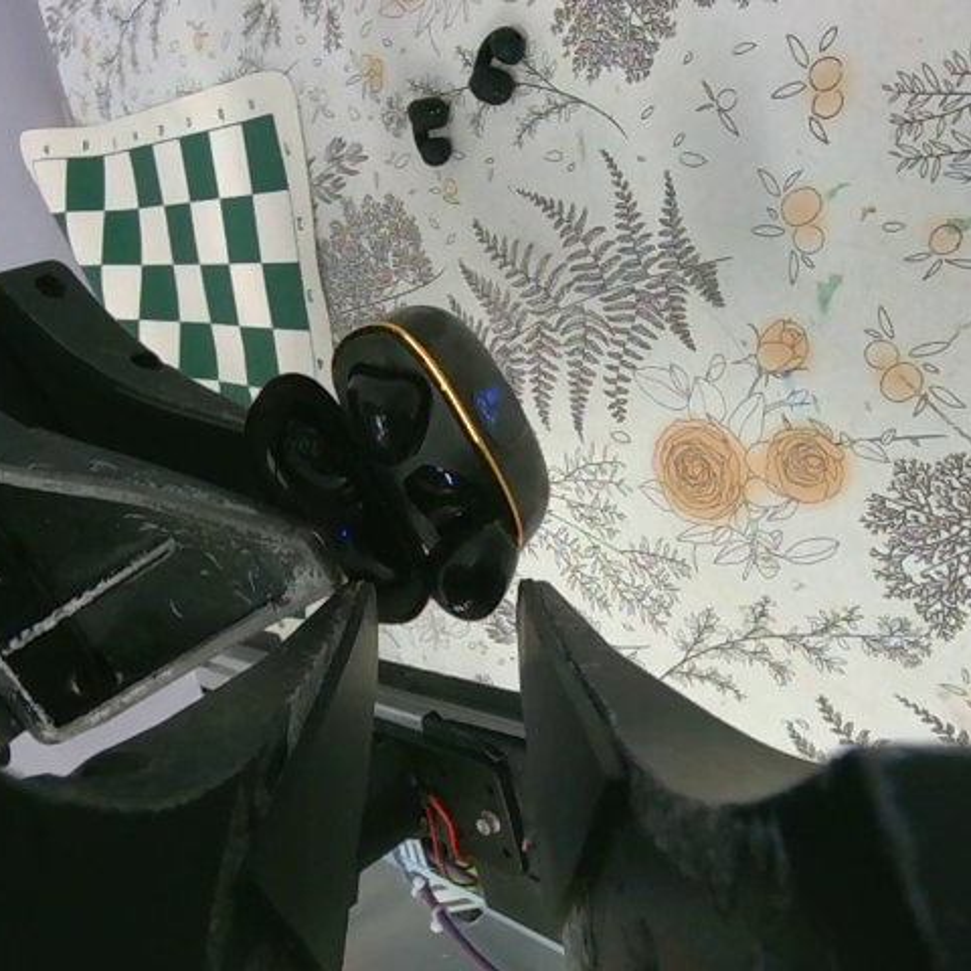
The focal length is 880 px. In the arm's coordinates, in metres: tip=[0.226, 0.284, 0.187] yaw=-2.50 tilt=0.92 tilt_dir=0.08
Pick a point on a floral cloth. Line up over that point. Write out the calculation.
Floral cloth: pixel (856, 251)
Spot straight below the gripper: (484, 584)
Error right in the picture ≈ -0.020 m, ignoring height (the point only appears right of the landing spot because of the viewpoint)
Error up in the picture ≈ 0.035 m
Picture right, in the arm's axes = (cos(yaw), sin(yaw)) = (cos(-2.50), sin(-2.50)) = (-0.801, -0.598)
Picture up, in the arm's axes = (-sin(yaw), cos(yaw)) = (0.598, -0.801)
Move = error right × picture right + error up × picture up = -0.020 × (-0.801, -0.598) + 0.035 × (0.598, -0.801) = (0.037, -0.016) m
Goal = tip + move = (0.226, 0.284) + (0.037, -0.016) = (0.263, 0.268) m
Distance to move = √(0.037² + (-0.016)²) = 0.040 m
Already lined up (within 0.02 m)? 0.040 ≥ 0.02, so no
